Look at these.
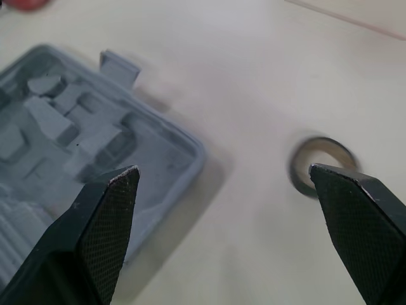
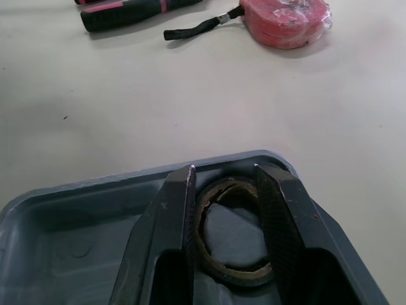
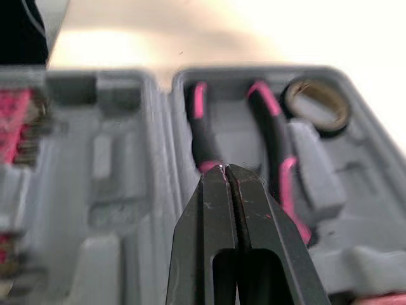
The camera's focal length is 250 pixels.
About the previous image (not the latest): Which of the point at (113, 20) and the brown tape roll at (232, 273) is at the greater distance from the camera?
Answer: The point at (113, 20).
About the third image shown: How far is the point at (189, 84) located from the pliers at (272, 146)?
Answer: I'd say 2.5 inches.
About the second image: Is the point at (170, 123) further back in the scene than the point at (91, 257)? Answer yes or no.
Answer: Yes.
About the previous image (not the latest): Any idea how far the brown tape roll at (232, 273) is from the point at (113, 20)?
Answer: About 7.3 inches apart.
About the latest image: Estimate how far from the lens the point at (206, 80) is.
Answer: About 6.2 inches from the camera.
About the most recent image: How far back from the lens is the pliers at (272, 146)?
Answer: 5.4 inches or so.
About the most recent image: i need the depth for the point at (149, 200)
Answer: 4.4 inches from the camera.
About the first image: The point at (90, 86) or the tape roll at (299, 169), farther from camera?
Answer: The point at (90, 86) is the farther one.
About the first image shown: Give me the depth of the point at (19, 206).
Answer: Looks like 6.8 inches.
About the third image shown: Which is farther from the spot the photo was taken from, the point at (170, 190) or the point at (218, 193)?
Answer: The more distant is the point at (170, 190).
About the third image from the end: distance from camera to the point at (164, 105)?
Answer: Around 7.9 inches.
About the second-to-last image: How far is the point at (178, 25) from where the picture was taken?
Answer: Its depth is about 7.3 inches.
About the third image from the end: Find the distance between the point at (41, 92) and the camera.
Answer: 8.5 inches, roughly.
